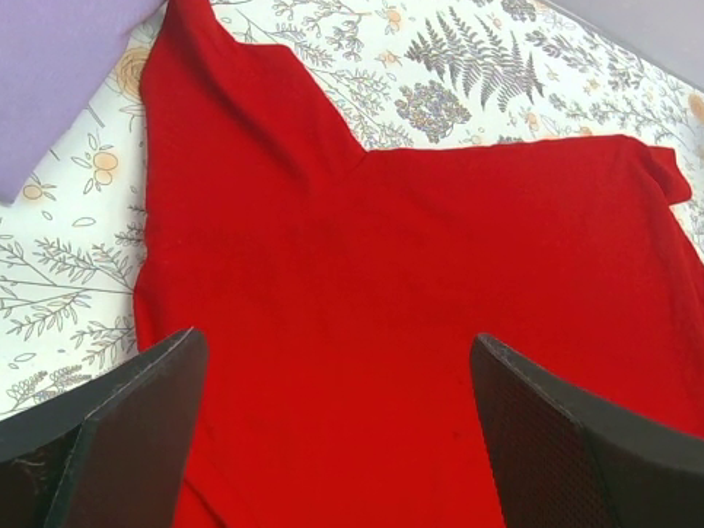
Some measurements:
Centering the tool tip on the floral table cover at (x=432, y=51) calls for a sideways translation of 8 cm to the right.
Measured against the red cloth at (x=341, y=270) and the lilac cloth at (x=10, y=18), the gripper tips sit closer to the red cloth.
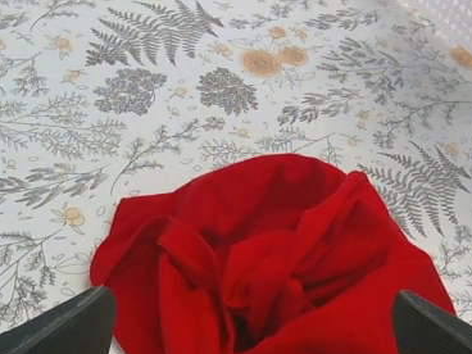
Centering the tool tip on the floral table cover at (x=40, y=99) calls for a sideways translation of 19 cm to the left.
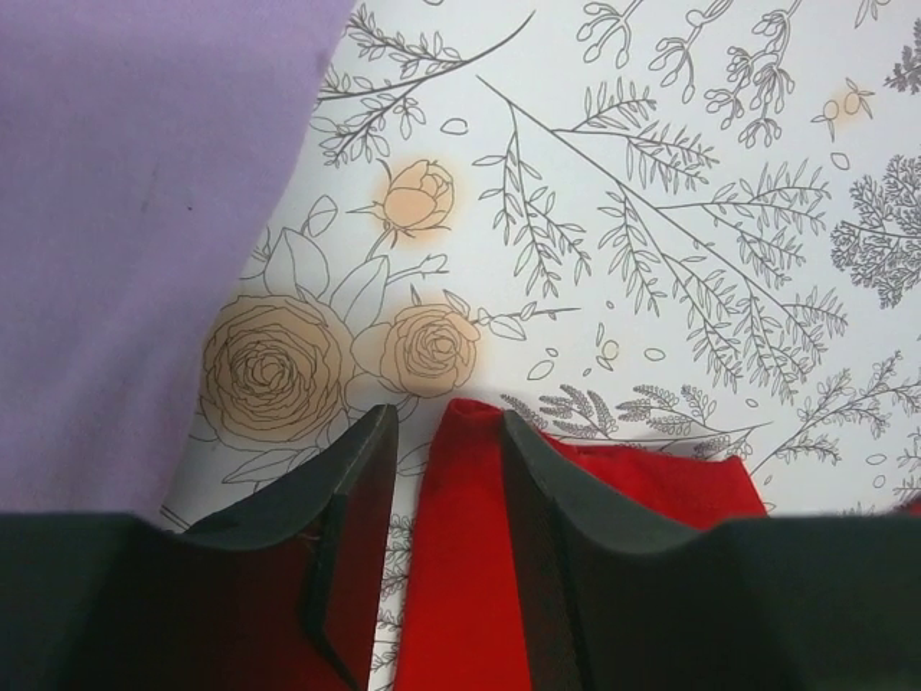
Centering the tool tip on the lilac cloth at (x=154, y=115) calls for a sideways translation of 5 cm to the left.
